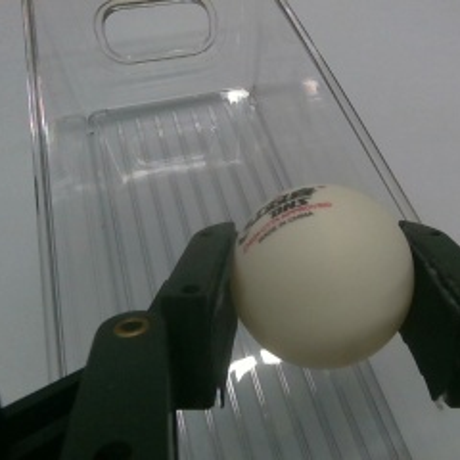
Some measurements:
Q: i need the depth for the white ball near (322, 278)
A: Around 7.3 centimeters
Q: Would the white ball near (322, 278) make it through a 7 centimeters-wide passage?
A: Yes
